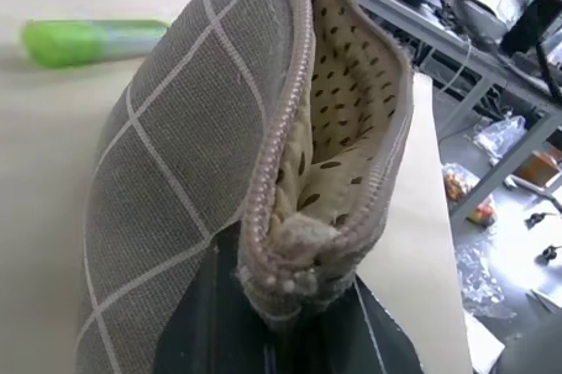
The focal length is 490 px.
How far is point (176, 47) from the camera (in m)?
0.140
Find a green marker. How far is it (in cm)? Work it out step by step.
Position in the image: (88, 37)
Endpoints: (95, 20), (95, 63)
Apparent size = 63 − 20 = 43 px
Physical size ≈ 2.4 cm
Distance = focal length × physical size ÷ apparent size = 490 × 2.4 ÷ 43 = 27.3 cm
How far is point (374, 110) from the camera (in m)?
0.111
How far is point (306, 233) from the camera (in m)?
0.062
